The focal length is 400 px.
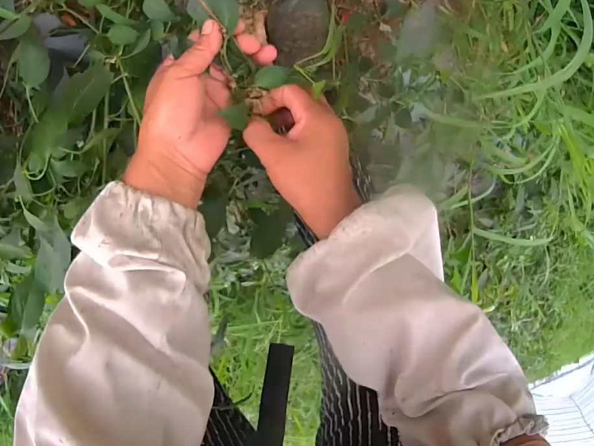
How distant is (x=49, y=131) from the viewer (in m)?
0.27

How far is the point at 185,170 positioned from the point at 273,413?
28.6cm

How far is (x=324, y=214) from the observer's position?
0.31m

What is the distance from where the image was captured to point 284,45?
1.841 feet

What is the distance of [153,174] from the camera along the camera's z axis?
27.9cm

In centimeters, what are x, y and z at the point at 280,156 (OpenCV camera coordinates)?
(-1.3, -5.2, 31.0)

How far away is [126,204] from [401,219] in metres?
0.20

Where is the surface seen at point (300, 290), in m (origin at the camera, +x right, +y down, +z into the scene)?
(0.004, 0.059, 0.346)

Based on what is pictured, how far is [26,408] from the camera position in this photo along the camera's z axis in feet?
0.68

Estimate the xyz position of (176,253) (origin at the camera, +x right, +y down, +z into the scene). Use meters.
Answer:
(-0.088, 0.023, 0.281)

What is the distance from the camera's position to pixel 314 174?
0.31m

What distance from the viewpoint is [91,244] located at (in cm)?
25.5

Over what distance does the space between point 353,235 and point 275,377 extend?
237 mm

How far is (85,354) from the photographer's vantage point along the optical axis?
230mm

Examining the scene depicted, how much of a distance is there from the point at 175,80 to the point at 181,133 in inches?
1.63

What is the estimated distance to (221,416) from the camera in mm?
451

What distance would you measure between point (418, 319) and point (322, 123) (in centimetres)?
17.0
